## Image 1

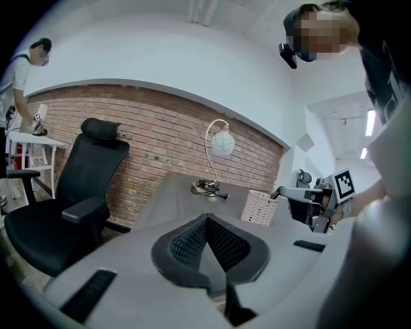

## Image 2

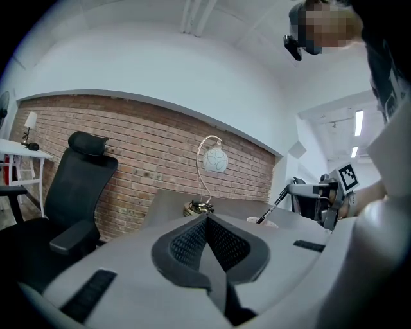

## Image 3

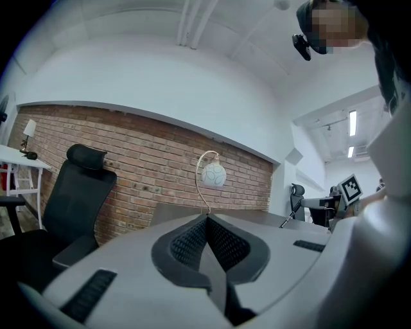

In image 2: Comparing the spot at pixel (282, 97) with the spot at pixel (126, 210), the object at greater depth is the spot at pixel (282, 97).
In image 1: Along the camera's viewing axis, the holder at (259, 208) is 0.215 metres out.
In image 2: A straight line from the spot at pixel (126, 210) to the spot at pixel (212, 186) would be 0.786 metres long.
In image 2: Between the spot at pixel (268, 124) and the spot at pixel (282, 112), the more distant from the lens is the spot at pixel (282, 112).
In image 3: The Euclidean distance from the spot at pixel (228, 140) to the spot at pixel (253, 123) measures 0.455 metres.
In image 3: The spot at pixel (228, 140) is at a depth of 0.916 metres.
